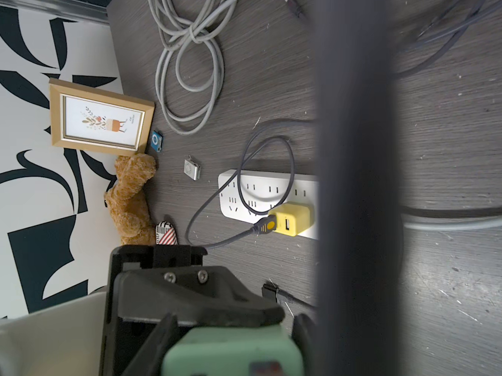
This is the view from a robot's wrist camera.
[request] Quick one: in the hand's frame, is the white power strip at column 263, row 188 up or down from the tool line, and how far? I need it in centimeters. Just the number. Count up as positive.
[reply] -8.9
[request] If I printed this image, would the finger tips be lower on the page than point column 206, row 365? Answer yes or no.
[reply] No.
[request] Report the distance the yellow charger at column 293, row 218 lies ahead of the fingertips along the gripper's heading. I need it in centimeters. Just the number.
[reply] 17.9
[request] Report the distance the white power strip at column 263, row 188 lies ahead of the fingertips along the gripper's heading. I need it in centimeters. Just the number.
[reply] 26.7
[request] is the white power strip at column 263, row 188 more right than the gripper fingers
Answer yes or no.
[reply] Yes.
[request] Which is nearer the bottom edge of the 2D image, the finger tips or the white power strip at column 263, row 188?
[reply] The finger tips.
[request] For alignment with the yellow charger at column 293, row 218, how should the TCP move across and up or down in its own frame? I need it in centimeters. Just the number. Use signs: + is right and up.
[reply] [5.9, -7.8]
